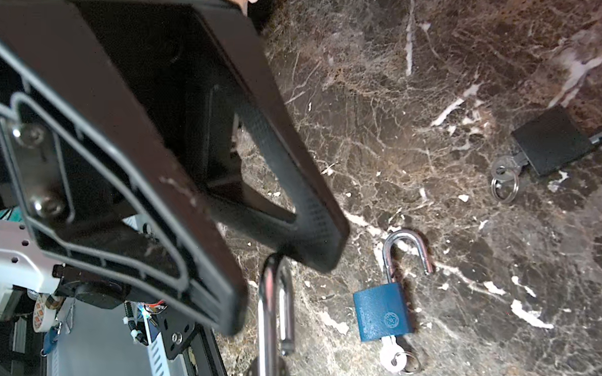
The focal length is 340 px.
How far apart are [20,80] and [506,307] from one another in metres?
0.254

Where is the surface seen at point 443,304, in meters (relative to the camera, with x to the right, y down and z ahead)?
(0.096, 0.076, 0.239)

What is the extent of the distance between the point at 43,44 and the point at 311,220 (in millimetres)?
69

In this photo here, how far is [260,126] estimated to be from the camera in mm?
92

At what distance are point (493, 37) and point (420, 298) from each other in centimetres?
18.8

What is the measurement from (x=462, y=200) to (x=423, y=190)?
29 mm

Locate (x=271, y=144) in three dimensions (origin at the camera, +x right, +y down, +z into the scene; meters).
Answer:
(-0.008, -0.010, 0.090)

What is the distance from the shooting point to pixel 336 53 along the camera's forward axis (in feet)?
1.258

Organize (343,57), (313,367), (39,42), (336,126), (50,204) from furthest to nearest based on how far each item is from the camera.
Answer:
(343,57)
(336,126)
(313,367)
(50,204)
(39,42)

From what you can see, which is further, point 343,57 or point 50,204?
point 343,57

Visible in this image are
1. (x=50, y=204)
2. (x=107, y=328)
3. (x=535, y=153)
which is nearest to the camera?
(x=50, y=204)

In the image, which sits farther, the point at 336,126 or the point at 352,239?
the point at 336,126

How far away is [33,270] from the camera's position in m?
0.310

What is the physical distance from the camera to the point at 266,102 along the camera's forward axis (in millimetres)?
93

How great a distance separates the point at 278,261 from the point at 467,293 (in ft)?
0.625

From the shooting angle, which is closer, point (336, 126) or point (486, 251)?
point (486, 251)

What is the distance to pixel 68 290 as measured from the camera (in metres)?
0.337

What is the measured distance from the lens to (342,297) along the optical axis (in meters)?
0.288

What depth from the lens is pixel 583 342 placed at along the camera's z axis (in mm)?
192

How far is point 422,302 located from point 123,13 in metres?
0.239

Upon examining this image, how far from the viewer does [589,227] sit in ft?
0.683

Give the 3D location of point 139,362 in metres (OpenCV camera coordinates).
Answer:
(-0.236, 0.237, 0.453)

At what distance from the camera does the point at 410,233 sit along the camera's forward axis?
26.6 centimetres
